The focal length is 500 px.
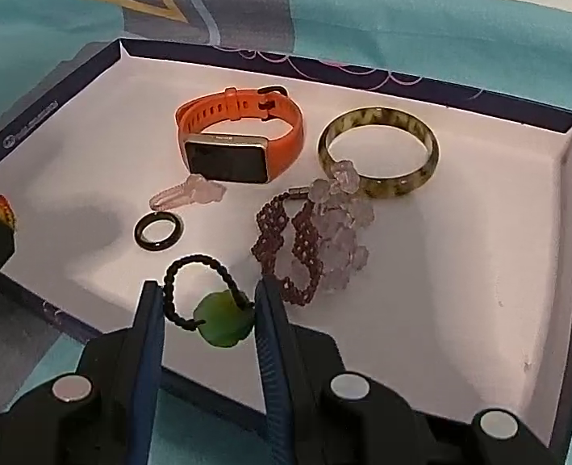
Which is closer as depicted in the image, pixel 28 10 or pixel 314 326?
pixel 314 326

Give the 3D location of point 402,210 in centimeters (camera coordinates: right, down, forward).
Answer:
(5.4, -0.9, 22.5)

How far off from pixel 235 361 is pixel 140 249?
0.244ft

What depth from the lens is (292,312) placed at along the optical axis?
0.20 metres

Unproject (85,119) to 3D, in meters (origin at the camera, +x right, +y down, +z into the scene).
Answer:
(-0.128, -0.072, 0.291)

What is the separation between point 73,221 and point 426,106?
195 mm

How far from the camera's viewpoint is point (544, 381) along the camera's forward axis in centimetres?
16.0

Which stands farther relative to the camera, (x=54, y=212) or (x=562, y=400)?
(x=54, y=212)

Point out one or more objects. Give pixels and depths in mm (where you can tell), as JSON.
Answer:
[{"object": "black ring", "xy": [160, 232]}, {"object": "white floor", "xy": [511, 261], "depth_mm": 201}, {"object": "orange watch", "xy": [240, 140], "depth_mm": 229}, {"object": "black cord", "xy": [224, 318]}, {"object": "maroon beaded bracelet", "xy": [303, 243]}, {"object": "brown bangle", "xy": [377, 152]}]

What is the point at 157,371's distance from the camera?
9.6 centimetres

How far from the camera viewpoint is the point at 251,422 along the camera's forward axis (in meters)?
0.15

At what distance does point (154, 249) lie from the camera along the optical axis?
21.9cm

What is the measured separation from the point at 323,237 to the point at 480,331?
7.4 centimetres

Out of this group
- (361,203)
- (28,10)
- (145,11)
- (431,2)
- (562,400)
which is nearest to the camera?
(562,400)

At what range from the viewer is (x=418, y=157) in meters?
0.25

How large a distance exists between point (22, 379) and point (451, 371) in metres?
0.17

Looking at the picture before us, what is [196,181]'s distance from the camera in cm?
23.3

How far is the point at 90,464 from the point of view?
0.07 metres
